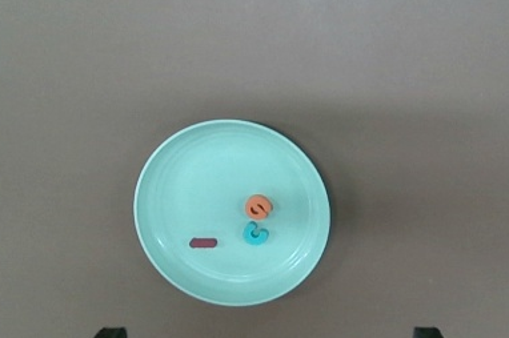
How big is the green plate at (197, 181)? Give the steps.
Actual span ≈ 19.6 cm
Edge pixels: (135, 212), (329, 212)
Span in pixels = 329 − 135 = 194 px
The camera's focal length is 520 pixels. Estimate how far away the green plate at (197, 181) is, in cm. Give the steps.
Distance = focal length × actual span ÷ span in pixels = 520 × 19.6 ÷ 194 = 52.5 cm
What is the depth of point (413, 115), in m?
0.511
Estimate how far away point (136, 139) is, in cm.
52.9
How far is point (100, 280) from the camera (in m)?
0.565
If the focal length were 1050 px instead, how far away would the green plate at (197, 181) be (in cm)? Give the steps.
Distance = focal length × actual span ÷ span in pixels = 1050 × 19.6 ÷ 194 = 106.1 cm
